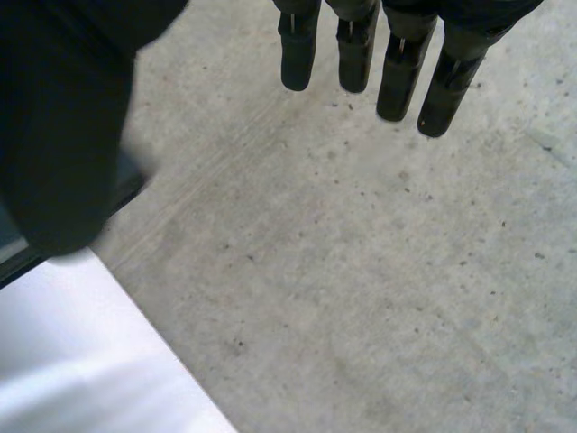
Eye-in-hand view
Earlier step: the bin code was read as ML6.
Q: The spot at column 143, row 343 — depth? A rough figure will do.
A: 449 millimeters
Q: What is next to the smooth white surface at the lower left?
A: A speckled grey surface that looks like concrete is next to it.
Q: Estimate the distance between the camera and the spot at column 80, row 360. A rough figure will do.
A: 342 millimeters
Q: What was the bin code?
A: ML6
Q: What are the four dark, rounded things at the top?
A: They look like the black fingers of a robot hand.
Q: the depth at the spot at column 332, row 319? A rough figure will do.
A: 475 millimeters
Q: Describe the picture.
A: Black robotic fingers and a blurry dark shape reach into view over a speckled grey surface, with a smooth white surface in the lower left corner.
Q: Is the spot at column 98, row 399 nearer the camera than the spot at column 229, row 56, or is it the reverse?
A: the spot at column 98, row 399
